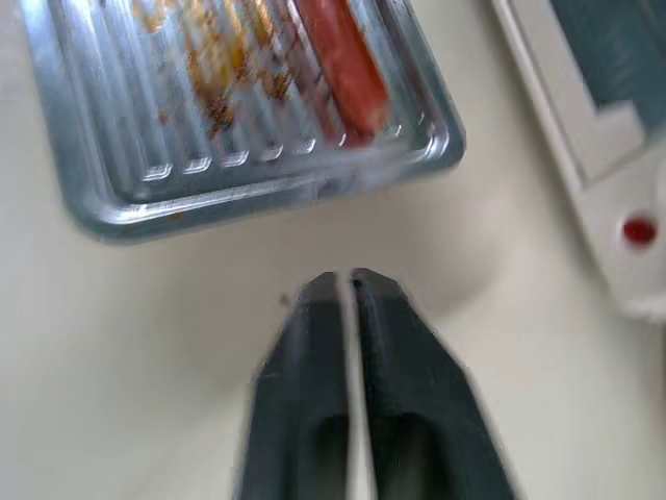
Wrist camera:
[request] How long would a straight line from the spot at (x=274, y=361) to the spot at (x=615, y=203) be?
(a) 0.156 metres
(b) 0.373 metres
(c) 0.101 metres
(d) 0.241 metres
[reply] (a)
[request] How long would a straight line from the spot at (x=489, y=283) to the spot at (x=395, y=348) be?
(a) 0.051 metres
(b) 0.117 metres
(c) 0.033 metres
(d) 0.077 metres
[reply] (b)
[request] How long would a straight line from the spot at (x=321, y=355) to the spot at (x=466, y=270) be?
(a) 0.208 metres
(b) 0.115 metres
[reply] (b)
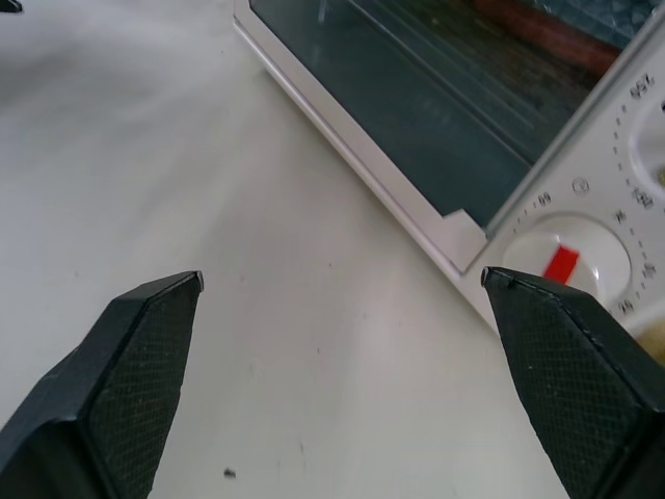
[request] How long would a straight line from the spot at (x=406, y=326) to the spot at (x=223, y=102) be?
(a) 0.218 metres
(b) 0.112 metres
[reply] (a)
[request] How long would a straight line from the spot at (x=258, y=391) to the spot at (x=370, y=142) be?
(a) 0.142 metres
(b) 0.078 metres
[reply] (a)
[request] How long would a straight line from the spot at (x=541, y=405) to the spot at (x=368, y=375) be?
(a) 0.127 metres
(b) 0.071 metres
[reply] (a)
